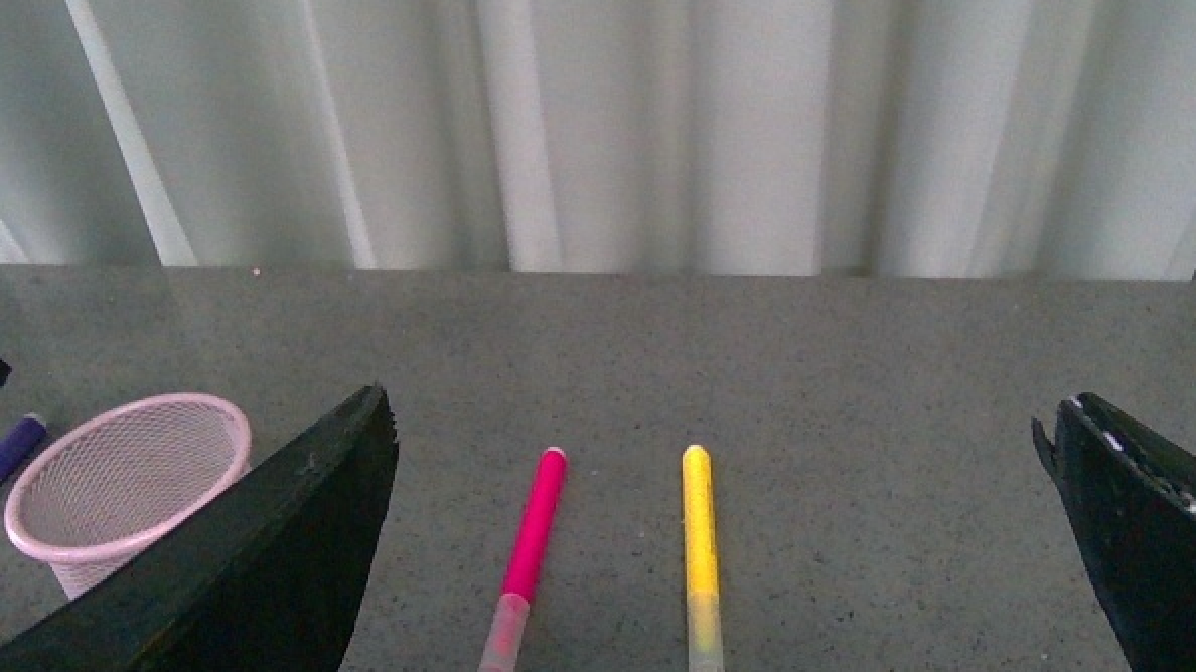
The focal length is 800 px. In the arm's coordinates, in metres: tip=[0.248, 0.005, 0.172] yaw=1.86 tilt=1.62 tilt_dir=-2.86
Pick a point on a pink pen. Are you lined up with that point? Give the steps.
Pink pen: pixel (498, 658)
Going straight down, the gripper lands: below the picture
Offset right in the picture ≈ -0.081 m
Offset up in the picture ≈ 0.150 m
Picture right, in the arm's axes = (cos(yaw), sin(yaw)) = (cos(1.86), sin(1.86)) = (-0.285, 0.958)
Picture up, in the arm's axes = (-sin(yaw), cos(yaw)) = (-0.958, -0.285)
Move = offset right * picture right + offset up * picture up = -0.081 * (-0.285, 0.958) + 0.150 * (-0.958, -0.285) = (-0.121, -0.120) m
Goal = tip + move = (0.248, 0.005) + (-0.121, -0.120) = (0.127, -0.115) m
Length of the move = sqrt((-0.121)^2 + (-0.120)^2) = 0.170 m
Lined up (within 0.02 m)? 0.170 >= 0.02, so no
